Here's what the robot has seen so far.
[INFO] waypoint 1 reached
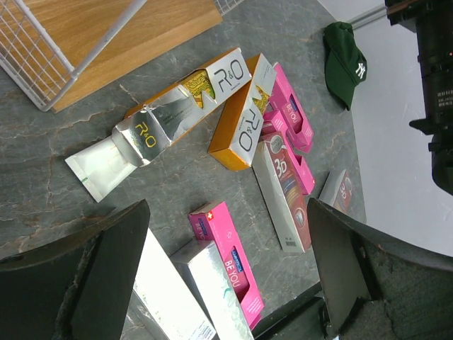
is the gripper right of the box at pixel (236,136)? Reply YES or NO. NO.
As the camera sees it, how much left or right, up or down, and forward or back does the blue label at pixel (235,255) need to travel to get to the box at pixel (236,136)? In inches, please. right 0.1, up 5.9 and forward 0.6
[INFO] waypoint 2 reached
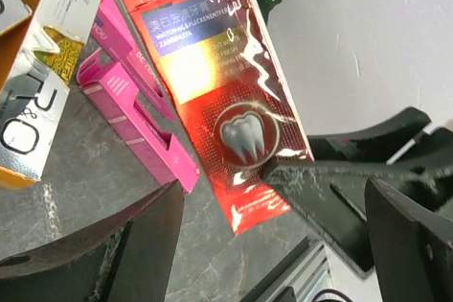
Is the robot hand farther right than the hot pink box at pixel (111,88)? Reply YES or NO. YES.
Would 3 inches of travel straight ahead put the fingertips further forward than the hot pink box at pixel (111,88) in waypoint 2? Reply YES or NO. NO.
